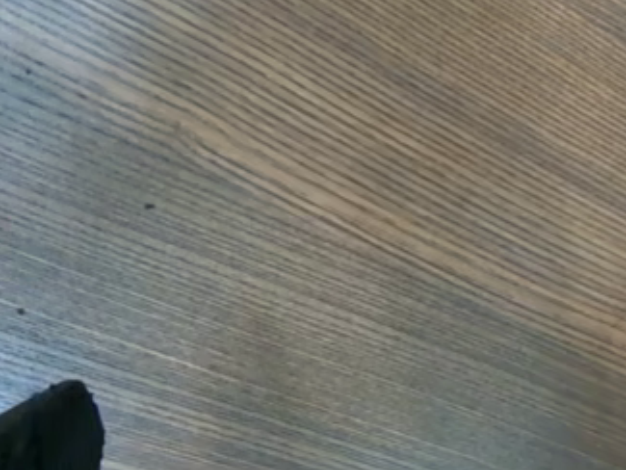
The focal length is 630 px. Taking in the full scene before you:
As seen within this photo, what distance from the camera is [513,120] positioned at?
0.198 metres

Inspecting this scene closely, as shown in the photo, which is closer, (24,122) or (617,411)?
(24,122)

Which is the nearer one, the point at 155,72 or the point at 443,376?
the point at 155,72

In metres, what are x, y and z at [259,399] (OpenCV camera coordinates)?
(-0.016, 0.051, 0.205)

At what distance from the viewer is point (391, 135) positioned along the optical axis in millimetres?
196

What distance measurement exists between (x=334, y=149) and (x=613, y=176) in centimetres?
9.8

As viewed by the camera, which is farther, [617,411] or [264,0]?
[617,411]

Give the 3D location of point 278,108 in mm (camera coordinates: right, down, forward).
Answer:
(-10, -38, 192)

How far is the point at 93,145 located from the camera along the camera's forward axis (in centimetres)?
19.0

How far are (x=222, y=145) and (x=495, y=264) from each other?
0.096 metres

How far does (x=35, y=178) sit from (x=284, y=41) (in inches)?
3.17

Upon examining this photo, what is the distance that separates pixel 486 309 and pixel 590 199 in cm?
5.3

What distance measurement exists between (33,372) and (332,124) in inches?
4.45

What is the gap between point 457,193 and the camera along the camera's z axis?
0.656 ft

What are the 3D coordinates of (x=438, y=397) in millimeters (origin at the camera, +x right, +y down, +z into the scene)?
(42, 55, 210)

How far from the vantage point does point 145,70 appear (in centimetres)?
18.8

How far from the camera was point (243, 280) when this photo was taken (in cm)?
19.9

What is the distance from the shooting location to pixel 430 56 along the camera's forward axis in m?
0.193

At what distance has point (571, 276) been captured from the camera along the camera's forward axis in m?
0.207

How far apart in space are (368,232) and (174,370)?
7.2 centimetres

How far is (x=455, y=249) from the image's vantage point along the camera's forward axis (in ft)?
0.665
